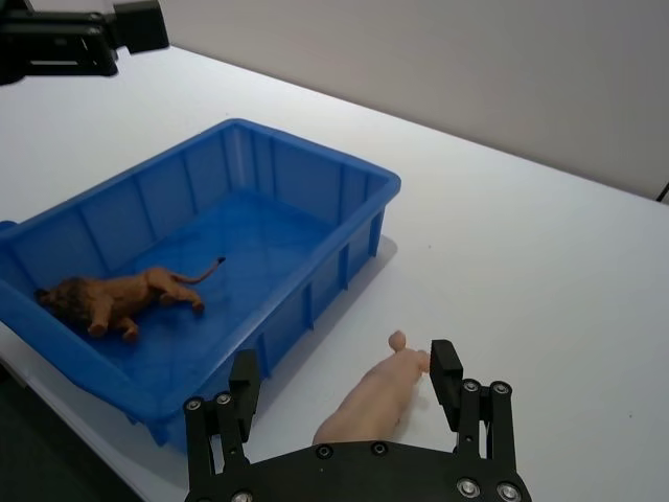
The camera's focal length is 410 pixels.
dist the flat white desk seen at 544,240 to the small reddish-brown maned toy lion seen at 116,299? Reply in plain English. From the flat white desk seen at 544,240 to the small reddish-brown maned toy lion seen at 116,299 it is 14.4 in.
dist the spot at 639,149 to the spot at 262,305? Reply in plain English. From the spot at 639,149 to the spot at 262,305 it is 17.5 in.
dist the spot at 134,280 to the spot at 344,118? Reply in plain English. From the spot at 134,280 to the spot at 344,118 it is 14.6 in.
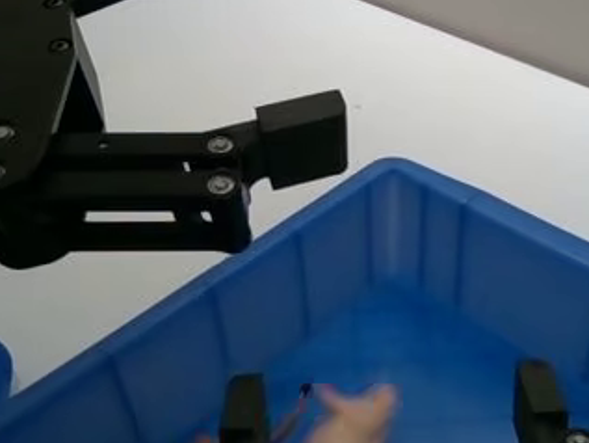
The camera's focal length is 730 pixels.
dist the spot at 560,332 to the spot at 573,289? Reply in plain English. From the spot at 560,332 to the spot at 573,289 it is 1.1 in.
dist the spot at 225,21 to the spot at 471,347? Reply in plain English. From the spot at 225,21 to the spot at 471,347 it is 16.4 in.
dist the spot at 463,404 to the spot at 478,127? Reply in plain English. From the spot at 463,404 to the spot at 478,127 it is 9.5 in.
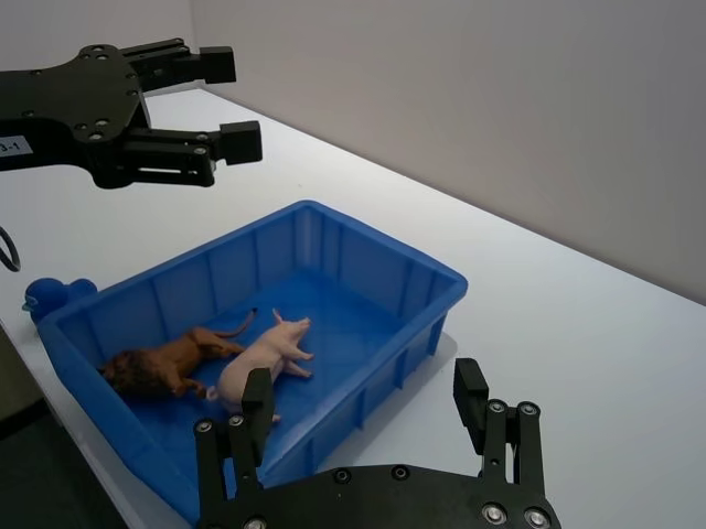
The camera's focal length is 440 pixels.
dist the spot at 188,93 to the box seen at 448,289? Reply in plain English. From the spot at 188,93 to the box seen at 448,289 it is 29.7 in.
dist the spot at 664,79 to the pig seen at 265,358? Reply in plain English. From the spot at 664,79 to the pig seen at 265,358 it is 17.2 in.
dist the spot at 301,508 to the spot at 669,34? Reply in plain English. From the spot at 301,508 to the spot at 669,34 it is 19.3 in.
